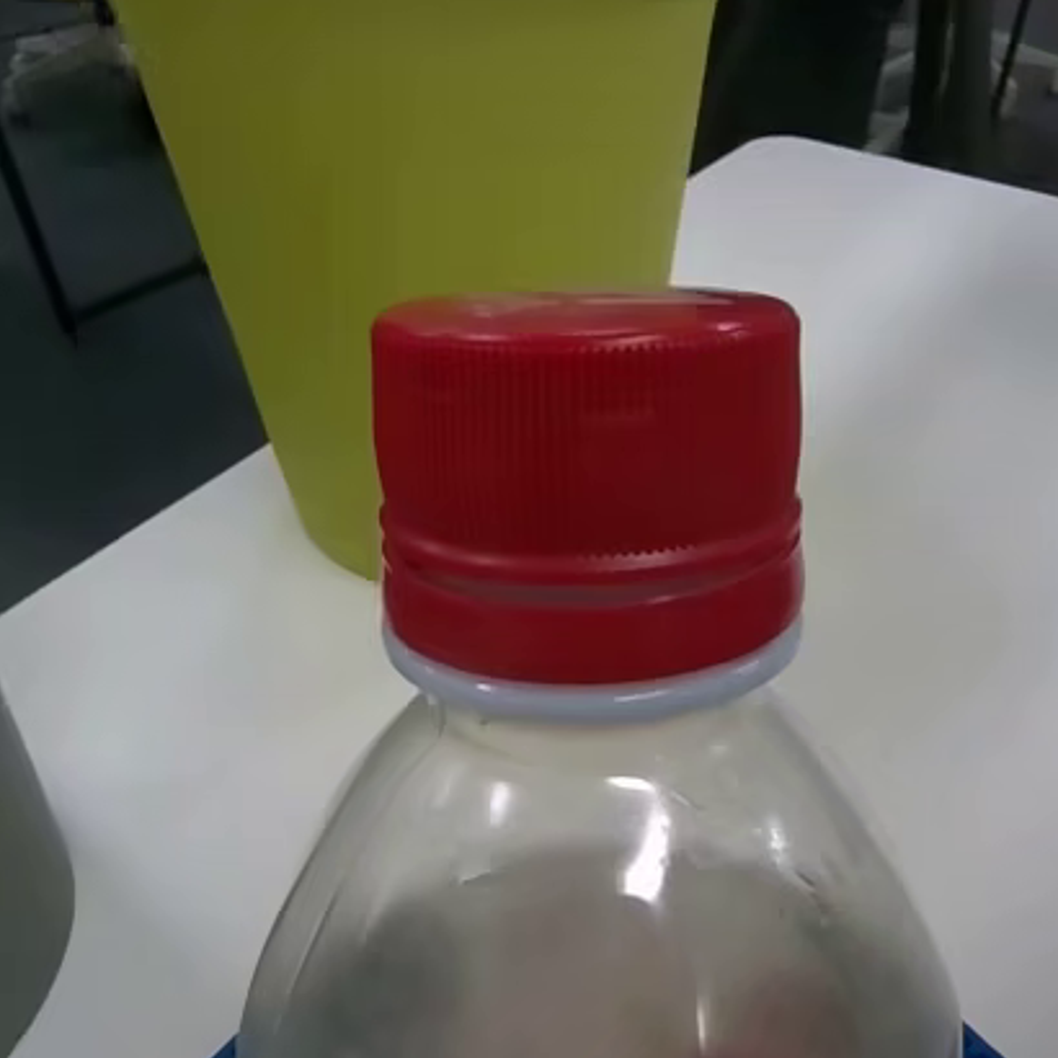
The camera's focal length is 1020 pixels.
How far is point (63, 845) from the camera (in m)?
0.316
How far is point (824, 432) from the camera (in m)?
0.523
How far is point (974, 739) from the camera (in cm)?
37.9
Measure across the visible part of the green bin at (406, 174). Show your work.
Real size ≈ 18.3 cm
Edges: (197, 234), (708, 34)
Apparent size = √((708 − 197)² + (234 − 34)²) = 549 px
